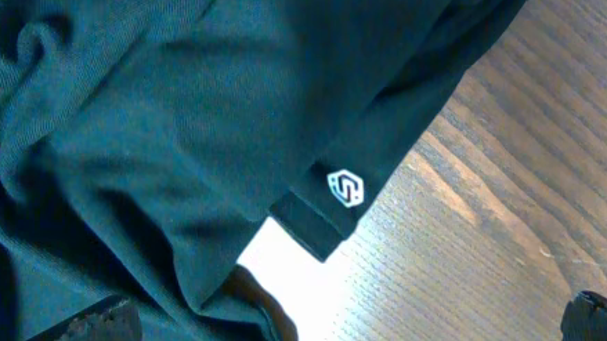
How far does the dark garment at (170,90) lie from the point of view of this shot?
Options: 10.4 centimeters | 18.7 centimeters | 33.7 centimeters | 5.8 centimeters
18.7 centimeters
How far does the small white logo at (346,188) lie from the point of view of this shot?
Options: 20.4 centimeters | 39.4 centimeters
20.4 centimeters
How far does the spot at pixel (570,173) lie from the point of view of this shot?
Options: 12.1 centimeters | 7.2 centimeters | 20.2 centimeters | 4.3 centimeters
20.2 centimeters
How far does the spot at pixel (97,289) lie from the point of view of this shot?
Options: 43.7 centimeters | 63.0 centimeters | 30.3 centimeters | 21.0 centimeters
21.0 centimeters
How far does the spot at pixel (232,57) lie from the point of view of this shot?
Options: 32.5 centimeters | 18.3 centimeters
18.3 centimeters
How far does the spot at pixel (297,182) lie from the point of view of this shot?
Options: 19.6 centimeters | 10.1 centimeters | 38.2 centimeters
19.6 centimeters
